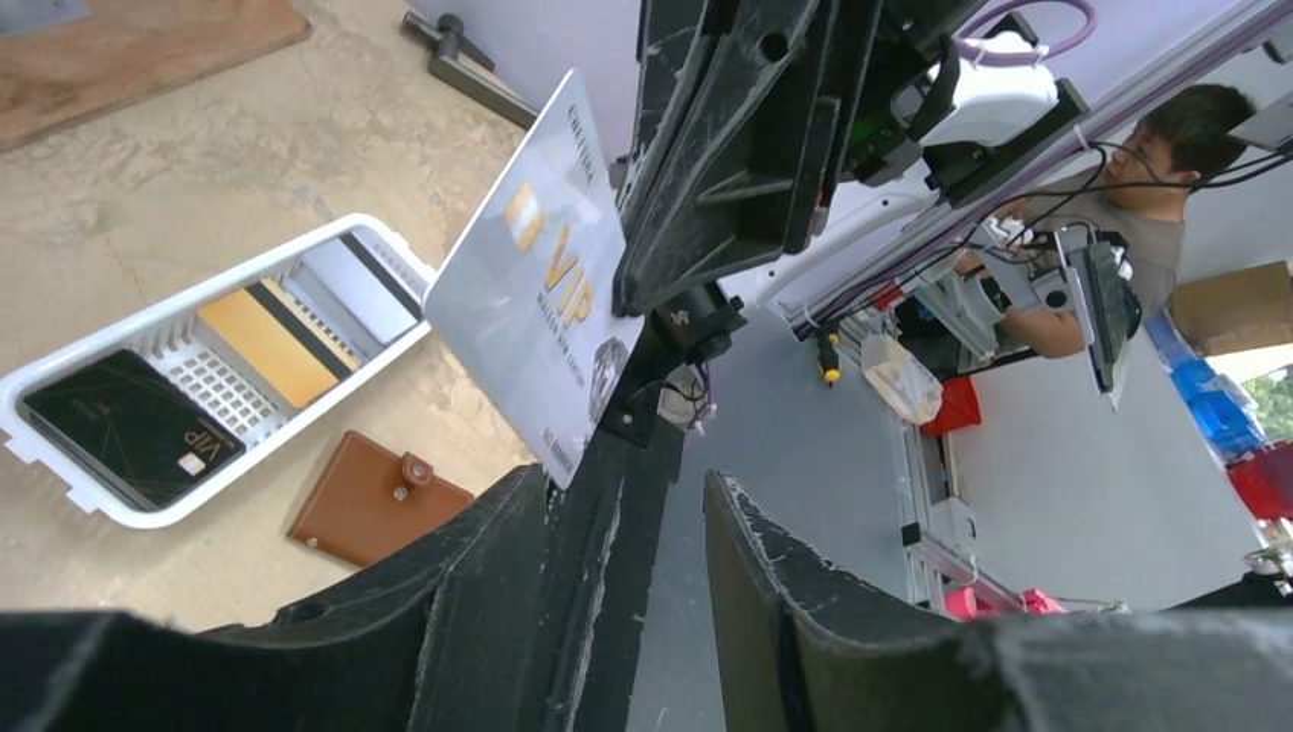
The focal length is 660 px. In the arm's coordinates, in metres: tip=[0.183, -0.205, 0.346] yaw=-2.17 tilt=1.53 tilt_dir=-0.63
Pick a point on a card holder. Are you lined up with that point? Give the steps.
Card holder: pixel (378, 502)
Going straight down, the gripper lands at: (263, 719)
Gap right in the image ≈ 0.024 m
Gap up in the image ≈ 0.133 m
Image right, in the arm's axes = (cos(yaw), sin(yaw)) = (cos(-2.17), sin(-2.17)) = (-0.564, -0.826)
Image up, in the arm's axes = (-sin(yaw), cos(yaw)) = (0.826, -0.564)
Move = gap right * image right + gap up * image up = 0.024 * (-0.564, -0.826) + 0.133 * (0.826, -0.564) = (0.096, -0.095) m
Target = tip + move = (0.183, -0.205) + (0.096, -0.095) = (0.279, -0.300) m
Distance to move = sqrt(0.096^2 + (-0.095)^2) = 0.135 m
Lined up (within 0.02 m)? 0.135 >= 0.02, so no
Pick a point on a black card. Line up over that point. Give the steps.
Black card: pixel (145, 438)
Going straight down, the gripper lands at: (263, 719)
Gap right in the image ≈ -0.109 m
Gap up in the image ≈ 0.117 m
Image right, in the arm's axes = (cos(yaw), sin(yaw)) = (cos(-2.17), sin(-2.17)) = (-0.564, -0.826)
Image up, in the arm's axes = (-sin(yaw), cos(yaw)) = (0.826, -0.564)
Move = gap right * image right + gap up * image up = -0.109 * (-0.564, -0.826) + 0.117 * (0.826, -0.564) = (0.158, 0.024) m
Target = tip + move = (0.183, -0.205) + (0.158, 0.024) = (0.341, -0.181) m
Distance to move = sqrt(0.158^2 + 0.024^2) = 0.160 m
Lined up already (within 0.02 m)? 0.160 >= 0.02, so no
